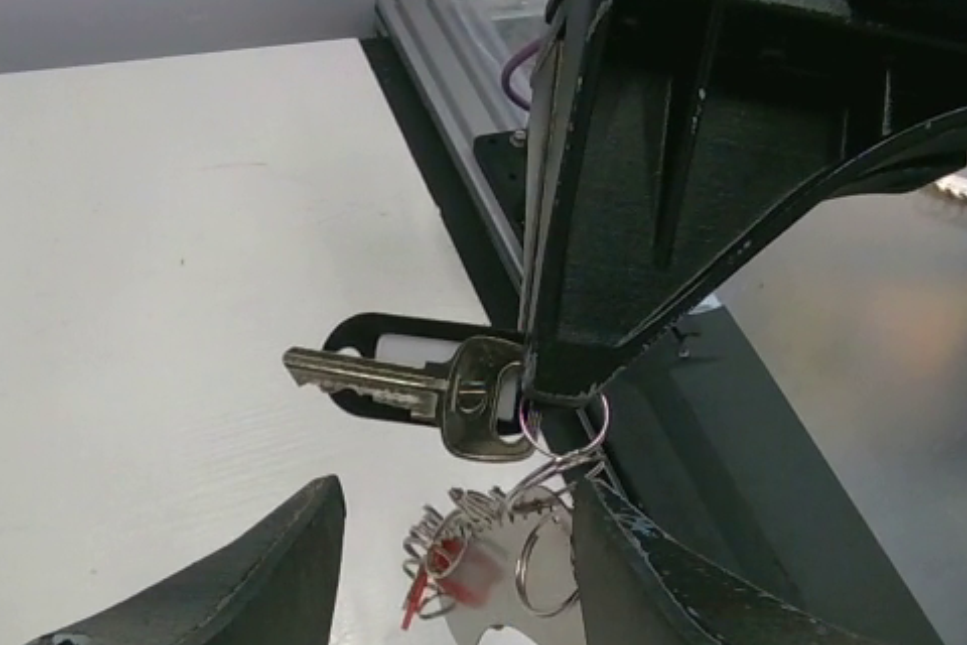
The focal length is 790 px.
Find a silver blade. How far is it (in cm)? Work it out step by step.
Location: (407, 388)
Endpoints: (285, 355), (442, 400)
Size in pixels = sqrt((442 - 285)^2 + (400 - 355)^2) = 163 px
Actual size ≈ 3.3 cm
Distance = focal length * actual size / size in pixels = 790 * 3.3 / 163 = 16.0 cm
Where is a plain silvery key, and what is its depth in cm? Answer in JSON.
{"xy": [452, 394], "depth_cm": 15.5}
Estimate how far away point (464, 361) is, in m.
0.155
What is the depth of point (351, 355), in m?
0.161
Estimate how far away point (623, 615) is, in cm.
10.3
